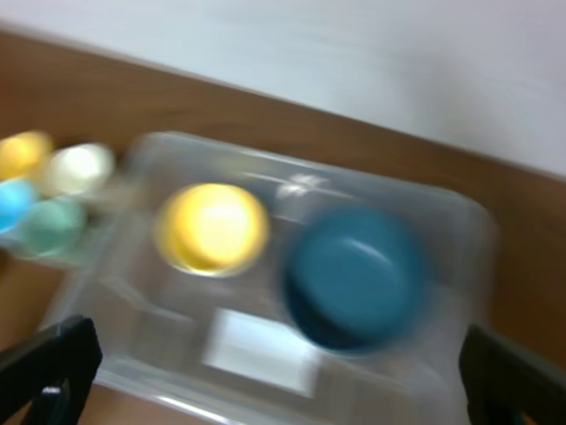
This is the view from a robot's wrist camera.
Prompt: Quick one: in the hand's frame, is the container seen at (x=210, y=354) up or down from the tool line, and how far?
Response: 29.1 cm down

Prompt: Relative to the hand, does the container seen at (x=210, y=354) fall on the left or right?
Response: left

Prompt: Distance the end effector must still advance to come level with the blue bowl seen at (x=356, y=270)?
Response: about 31.7 cm

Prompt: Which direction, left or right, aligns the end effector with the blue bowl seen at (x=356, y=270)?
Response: right

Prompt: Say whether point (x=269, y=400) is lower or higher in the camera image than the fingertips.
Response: lower

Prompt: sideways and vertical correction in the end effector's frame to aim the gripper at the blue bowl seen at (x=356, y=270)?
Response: 9.7 cm right, then 18.5 cm down

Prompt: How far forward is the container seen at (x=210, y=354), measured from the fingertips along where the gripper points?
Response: about 28.8 cm

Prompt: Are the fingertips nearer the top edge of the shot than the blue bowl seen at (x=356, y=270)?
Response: no

